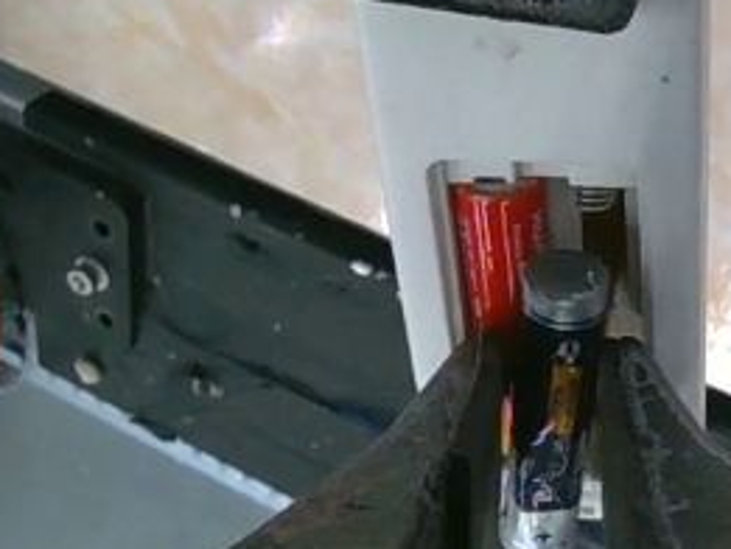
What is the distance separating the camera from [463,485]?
9.9 centimetres

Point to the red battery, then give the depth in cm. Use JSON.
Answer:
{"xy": [494, 259], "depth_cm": 13.5}

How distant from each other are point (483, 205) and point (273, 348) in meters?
0.28

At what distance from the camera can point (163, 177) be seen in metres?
0.39

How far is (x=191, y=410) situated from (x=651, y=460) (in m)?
0.36

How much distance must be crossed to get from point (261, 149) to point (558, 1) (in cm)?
26.6

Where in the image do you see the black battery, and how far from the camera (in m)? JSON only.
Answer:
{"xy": [550, 415], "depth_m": 0.141}

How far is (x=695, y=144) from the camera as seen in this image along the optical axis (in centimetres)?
12.1

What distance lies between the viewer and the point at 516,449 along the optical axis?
14.3 cm

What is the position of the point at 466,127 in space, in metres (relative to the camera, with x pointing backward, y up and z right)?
(-0.126, 0.015, 0.011)

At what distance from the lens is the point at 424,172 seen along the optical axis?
130 millimetres

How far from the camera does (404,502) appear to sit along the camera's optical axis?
94 mm

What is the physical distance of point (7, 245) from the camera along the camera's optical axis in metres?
0.44

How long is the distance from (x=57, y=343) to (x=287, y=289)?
11.4 cm

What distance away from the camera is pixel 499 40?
0.385 feet

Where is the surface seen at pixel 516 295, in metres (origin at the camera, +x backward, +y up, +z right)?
(-0.139, -0.002, 0.018)
